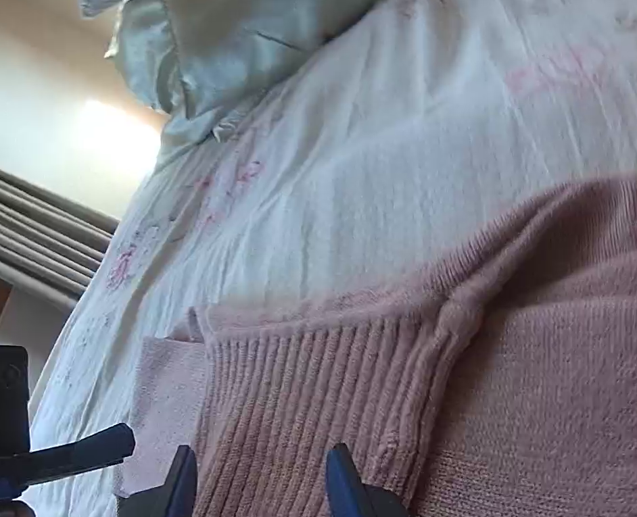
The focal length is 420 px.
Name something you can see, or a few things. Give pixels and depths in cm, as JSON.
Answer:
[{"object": "sweater", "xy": [564, 395], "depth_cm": 11.8}]

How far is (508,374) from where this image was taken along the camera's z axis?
13.6cm

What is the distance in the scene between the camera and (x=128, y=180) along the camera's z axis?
157.4cm

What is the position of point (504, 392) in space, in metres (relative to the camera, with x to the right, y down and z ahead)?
(0.069, 0.044, 0.134)

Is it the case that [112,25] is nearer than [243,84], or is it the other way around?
[243,84]

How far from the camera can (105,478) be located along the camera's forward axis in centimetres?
35.5

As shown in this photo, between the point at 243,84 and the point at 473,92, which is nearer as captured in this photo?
the point at 473,92

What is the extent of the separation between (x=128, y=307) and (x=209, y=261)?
209 mm

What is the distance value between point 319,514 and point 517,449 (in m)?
0.096

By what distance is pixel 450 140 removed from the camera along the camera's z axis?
9.56 inches

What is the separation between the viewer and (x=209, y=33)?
1.893 feet

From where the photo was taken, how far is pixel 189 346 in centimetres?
33.2

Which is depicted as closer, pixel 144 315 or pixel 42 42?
pixel 144 315

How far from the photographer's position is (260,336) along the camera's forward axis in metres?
0.252

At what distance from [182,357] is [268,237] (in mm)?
124

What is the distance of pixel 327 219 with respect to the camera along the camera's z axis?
291 mm

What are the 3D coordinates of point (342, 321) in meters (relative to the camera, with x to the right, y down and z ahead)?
(0.012, 0.031, 0.204)

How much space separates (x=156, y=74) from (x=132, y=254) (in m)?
0.389
